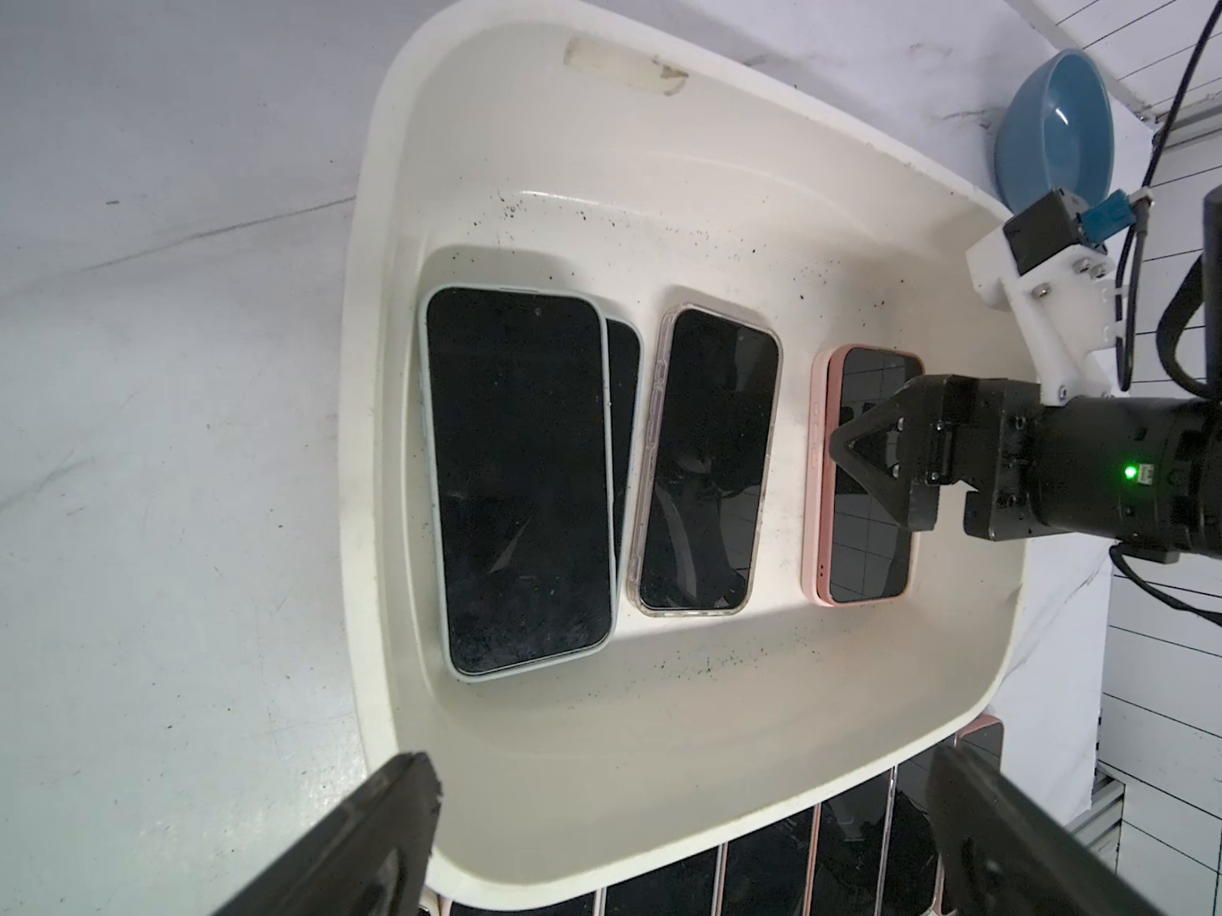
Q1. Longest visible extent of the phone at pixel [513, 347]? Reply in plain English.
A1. Around 14.9 cm, longest side.

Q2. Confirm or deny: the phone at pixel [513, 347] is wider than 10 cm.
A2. no

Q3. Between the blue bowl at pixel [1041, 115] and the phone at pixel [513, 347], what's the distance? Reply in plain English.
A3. Straight line: 40.8 cm.

